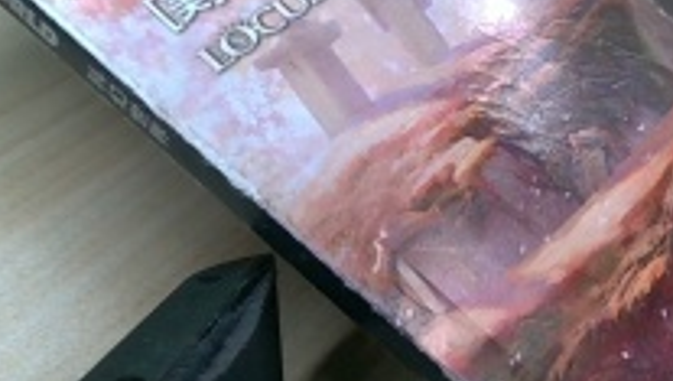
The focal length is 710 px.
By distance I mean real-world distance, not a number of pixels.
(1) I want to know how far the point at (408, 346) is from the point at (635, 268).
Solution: Straight line: 0.032 metres.
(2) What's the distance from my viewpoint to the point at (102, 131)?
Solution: It's 0.139 metres away.
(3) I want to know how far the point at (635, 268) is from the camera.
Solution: 0.087 metres or so.
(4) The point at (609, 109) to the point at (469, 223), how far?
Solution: Approximately 0.029 metres.
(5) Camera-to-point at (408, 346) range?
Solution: About 0.086 metres from the camera.
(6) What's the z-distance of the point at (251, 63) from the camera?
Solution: Maybe 0.087 metres.
